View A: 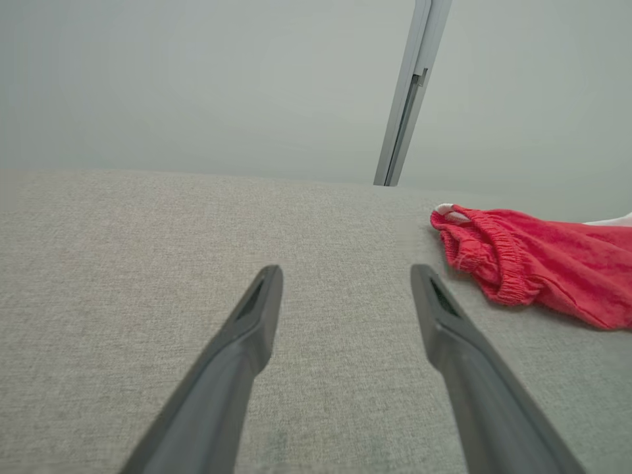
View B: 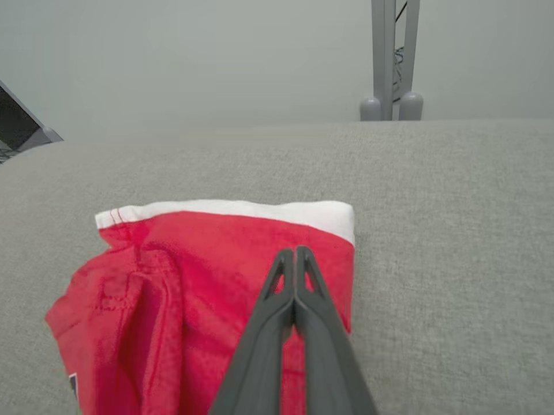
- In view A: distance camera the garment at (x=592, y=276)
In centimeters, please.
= 23.3
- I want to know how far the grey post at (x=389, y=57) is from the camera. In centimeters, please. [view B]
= 48.3
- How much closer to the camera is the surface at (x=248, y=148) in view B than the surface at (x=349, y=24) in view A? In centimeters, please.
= 28.3
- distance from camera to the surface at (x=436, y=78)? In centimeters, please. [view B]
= 48.1
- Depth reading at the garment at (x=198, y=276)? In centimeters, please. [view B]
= 14.8
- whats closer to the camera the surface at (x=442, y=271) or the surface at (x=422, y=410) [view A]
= surface at (x=422, y=410)
